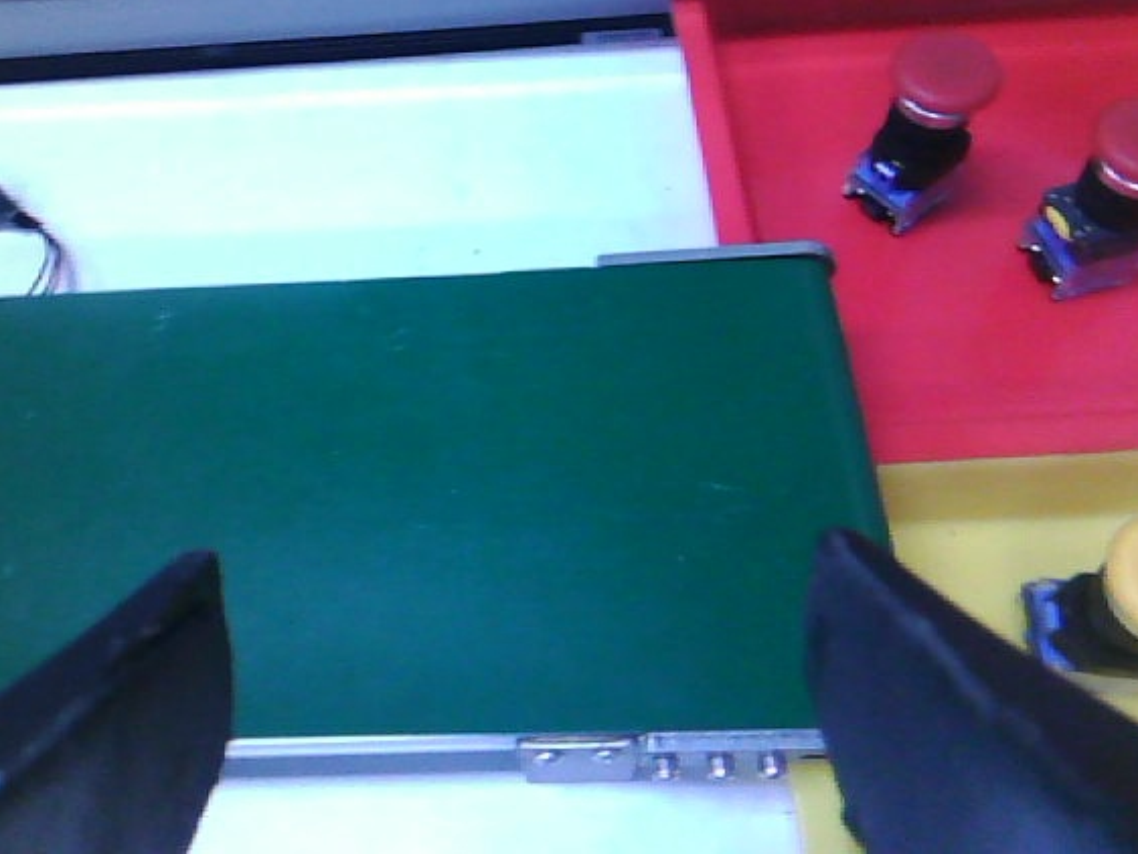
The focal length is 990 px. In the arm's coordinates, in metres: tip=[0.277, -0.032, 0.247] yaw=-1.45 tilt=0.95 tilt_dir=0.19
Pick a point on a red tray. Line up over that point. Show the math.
Red tray: at (972, 367)
Where the gripper would land: (602, 828)
Gap right in the picture ~ 0.149 m
Gap up in the picture ~ 0.160 m
Picture right, in the arm's axes = (cos(yaw), sin(yaw)) = (cos(-1.45), sin(-1.45)) = (0.121, -0.993)
Picture up, in the arm's axes = (-sin(yaw), cos(yaw)) = (0.993, 0.121)
Move = gap right * picture right + gap up * picture up = 0.149 * (0.121, -0.993) + 0.160 * (0.993, 0.121) = (0.177, -0.129) m
Goal = tip + move = (0.277, -0.032) + (0.177, -0.129) = (0.454, -0.161) m
Distance to move = sqrt(0.177**2 + (-0.129)**2) = 0.219 m
Already lined up (within 0.02 m)? 0.219 >= 0.02, so no
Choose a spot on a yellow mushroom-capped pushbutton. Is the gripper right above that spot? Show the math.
Yellow mushroom-capped pushbutton: at (1134, 559)
Where the gripper would land: (602, 828)
Gap right in the picture ~ 0.148 m
Gap up in the picture ~ 0.059 m
Picture right, in the arm's axes = (cos(yaw), sin(yaw)) = (cos(-1.45), sin(-1.45)) = (0.121, -0.993)
Picture up, in the arm's axes = (-sin(yaw), cos(yaw)) = (0.993, 0.121)
Move = gap right * picture right + gap up * picture up = 0.148 * (0.121, -0.993) + 0.059 * (0.993, 0.121) = (0.076, -0.140) m
Goal = tip + move = (0.277, -0.032) + (0.076, -0.140) = (0.353, -0.172) m
Distance to move = sqrt(0.076**2 + (-0.140)**2) = 0.159 m
Lined up (within 0.02 m)? 0.159 >= 0.02, so no
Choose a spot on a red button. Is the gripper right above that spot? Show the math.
Red button: at (942, 69)
Where the gripper would land: (602, 828)
Gap right in the picture ~ 0.139 m
Gap up in the picture ~ 0.235 m
Picture right, in the arm's axes = (cos(yaw), sin(yaw)) = (cos(-1.45), sin(-1.45)) = (0.121, -0.993)
Picture up, in the arm's axes = (-sin(yaw), cos(yaw)) = (0.993, 0.121)
Move = gap right * picture right + gap up * picture up = 0.139 * (0.121, -0.993) + 0.235 * (0.993, 0.121) = (0.250, -0.110) m
Goal = tip + move = (0.277, -0.032) + (0.250, -0.110) = (0.527, -0.142) m
Distance to move = sqrt(0.250**2 + (-0.110)**2) = 0.273 m
Lined up (within 0.02 m)? 0.273 >= 0.02, so no
